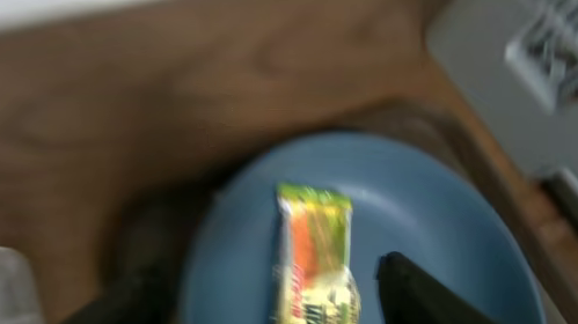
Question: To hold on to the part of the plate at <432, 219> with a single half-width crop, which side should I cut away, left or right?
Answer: left

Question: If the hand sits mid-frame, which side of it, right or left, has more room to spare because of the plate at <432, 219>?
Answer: left

